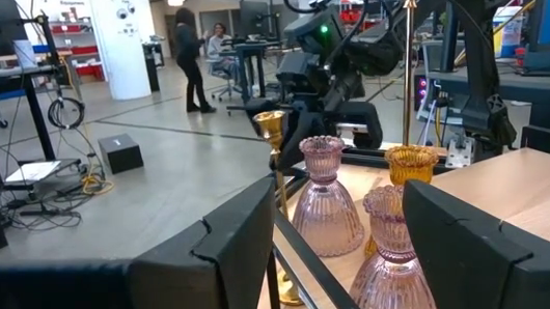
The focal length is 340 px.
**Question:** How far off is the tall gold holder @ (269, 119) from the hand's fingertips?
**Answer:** About 26.7 cm straight-line.

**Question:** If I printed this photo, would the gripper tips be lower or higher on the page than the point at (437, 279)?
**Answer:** In the photo, the gripper tips appear higher than the point at (437, 279).

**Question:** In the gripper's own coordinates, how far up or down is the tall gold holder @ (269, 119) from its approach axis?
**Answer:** It's 5.6 cm down.

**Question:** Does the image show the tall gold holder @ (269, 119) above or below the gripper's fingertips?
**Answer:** The tall gold holder @ (269, 119) appears above the gripper's fingertips in the image.

